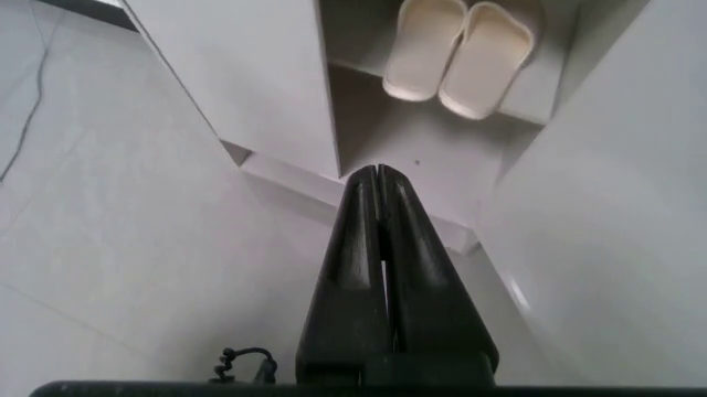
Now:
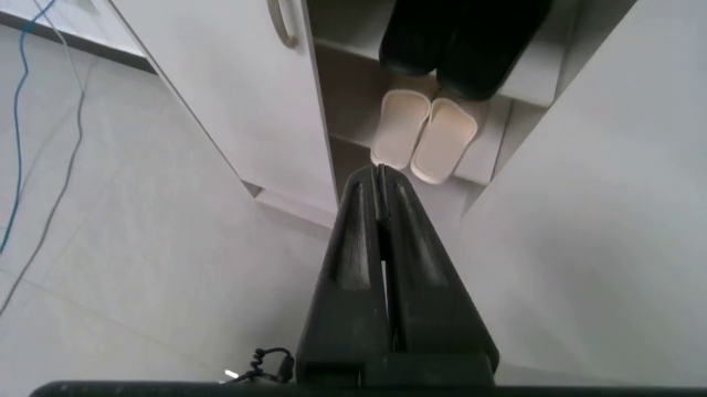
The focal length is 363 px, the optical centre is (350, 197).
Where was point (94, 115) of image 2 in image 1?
[58, 76]
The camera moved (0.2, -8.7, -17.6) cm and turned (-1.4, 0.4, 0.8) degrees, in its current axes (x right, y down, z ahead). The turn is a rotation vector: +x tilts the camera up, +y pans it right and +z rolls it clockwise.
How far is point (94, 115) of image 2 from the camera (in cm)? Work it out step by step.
Same point in image 1: (58, 76)
Lens distortion: small
Without the rotation = (58, 76) rotated by (1.4, -0.4, -0.8) degrees = (50, 70)
Disparity in y = 70 − 115 = -45 px
Pixels from centre = 70 − 197 = -127 px
Depth = (focal length × move down − pixels from centre × move ahead) ÷ disparity = (363 × (-8.7) − (-127) × (-17.6)) ÷ (-45) = (-3158.1 − 2235.2) ÷ (-45) = -5393.3 ÷ (-45) = 119.9 cm
